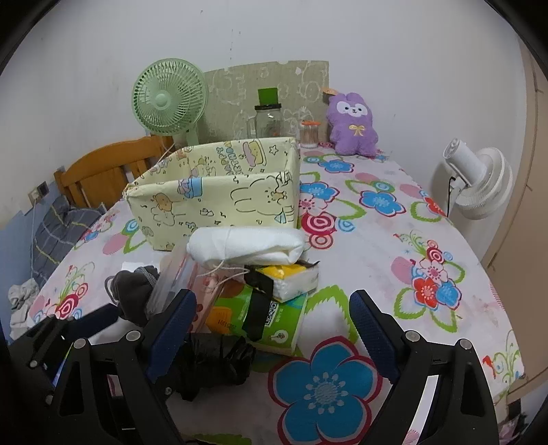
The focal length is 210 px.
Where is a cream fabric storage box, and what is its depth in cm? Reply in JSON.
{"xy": [233, 182], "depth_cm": 18.5}
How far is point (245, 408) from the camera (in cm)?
11.2
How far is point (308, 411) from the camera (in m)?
0.107
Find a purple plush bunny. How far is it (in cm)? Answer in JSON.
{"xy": [349, 115], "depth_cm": 48.0}
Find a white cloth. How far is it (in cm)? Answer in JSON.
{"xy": [261, 246], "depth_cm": 14.5}
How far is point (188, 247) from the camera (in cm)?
15.2
